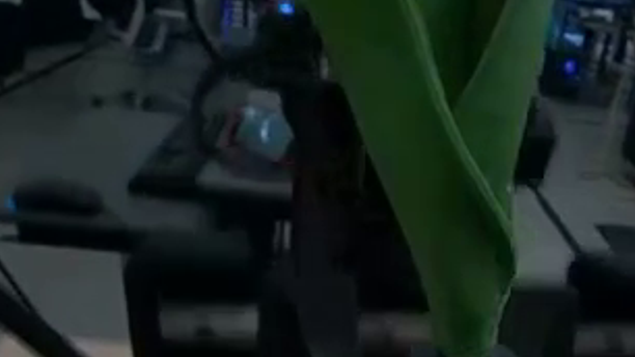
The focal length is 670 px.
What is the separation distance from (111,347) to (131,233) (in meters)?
0.219

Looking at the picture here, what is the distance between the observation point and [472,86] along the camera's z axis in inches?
3.50

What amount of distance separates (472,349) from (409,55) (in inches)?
1.67

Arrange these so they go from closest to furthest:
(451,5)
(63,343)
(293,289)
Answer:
(451,5) → (293,289) → (63,343)

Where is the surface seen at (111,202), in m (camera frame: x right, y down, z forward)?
(-0.303, 0.039, 1.047)

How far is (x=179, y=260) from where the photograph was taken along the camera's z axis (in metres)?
0.240

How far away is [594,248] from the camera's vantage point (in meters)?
2.997

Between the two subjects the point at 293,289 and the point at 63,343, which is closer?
the point at 293,289

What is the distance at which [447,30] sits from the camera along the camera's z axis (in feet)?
0.301

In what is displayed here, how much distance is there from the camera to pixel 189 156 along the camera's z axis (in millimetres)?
1190

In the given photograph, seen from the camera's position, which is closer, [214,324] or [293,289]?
[293,289]

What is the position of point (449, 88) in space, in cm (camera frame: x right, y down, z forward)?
(1.8, -1.2, 9.3)

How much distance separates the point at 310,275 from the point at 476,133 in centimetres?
13.2

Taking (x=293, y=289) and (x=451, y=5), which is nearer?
(x=451, y=5)

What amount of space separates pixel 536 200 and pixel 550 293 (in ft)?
12.023

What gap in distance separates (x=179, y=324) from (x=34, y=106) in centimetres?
430.7

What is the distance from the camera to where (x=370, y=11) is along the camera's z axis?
8.8 centimetres

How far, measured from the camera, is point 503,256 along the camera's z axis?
0.094 m

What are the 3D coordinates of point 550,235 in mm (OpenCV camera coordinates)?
(1176, 284, 3271)

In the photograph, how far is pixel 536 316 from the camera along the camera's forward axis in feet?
0.704

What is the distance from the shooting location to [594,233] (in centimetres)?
331.9

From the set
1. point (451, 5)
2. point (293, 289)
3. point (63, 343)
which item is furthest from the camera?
point (63, 343)
